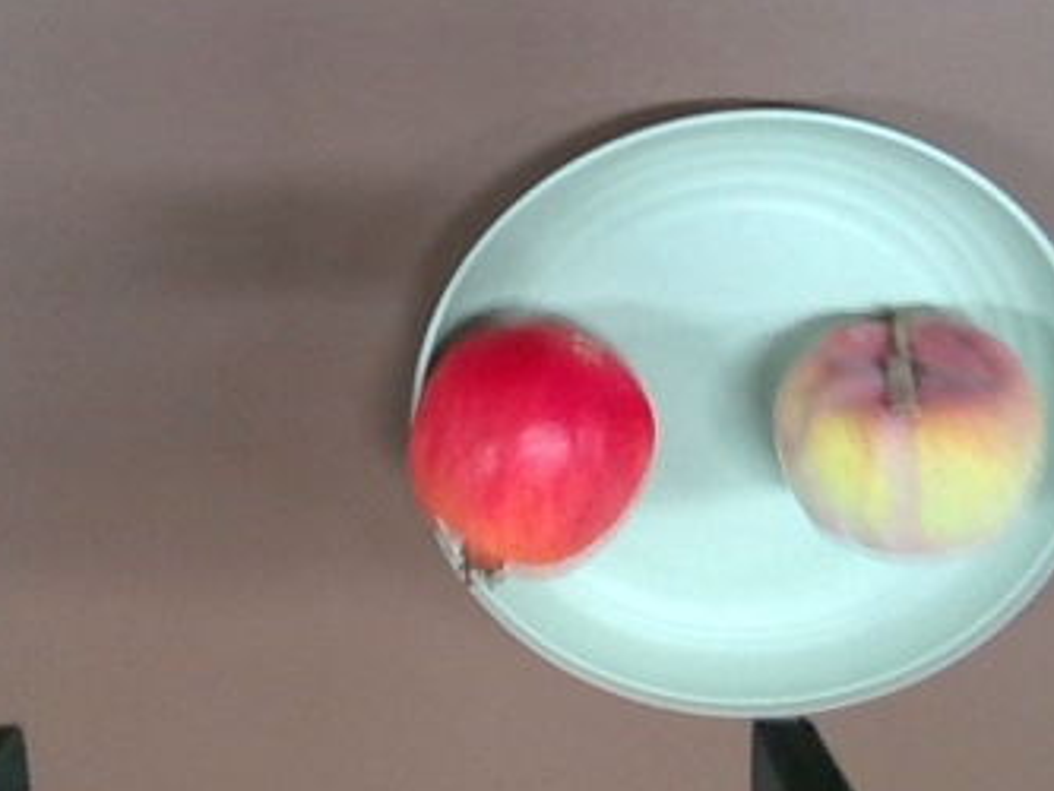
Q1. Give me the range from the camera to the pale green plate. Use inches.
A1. 16.3

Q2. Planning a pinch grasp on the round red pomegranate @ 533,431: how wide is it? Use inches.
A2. 3.0

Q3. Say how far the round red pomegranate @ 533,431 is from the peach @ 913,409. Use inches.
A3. 4.5

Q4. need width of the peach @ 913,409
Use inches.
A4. 3.1

